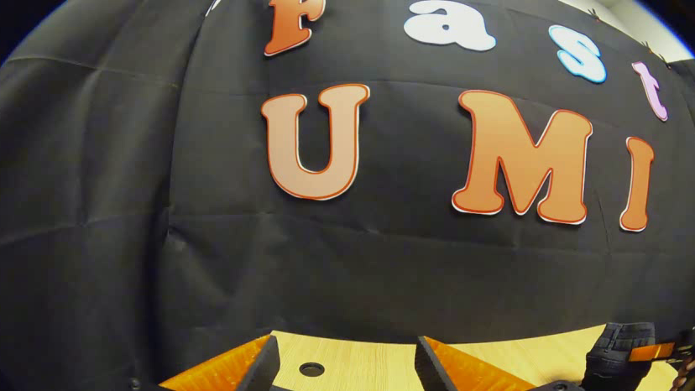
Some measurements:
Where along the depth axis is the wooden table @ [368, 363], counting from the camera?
524 millimetres
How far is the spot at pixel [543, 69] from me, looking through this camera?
490 millimetres
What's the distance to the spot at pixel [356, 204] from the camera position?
650 millimetres
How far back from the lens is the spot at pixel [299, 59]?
676 millimetres
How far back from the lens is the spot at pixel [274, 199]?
728 millimetres
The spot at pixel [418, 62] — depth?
593 millimetres
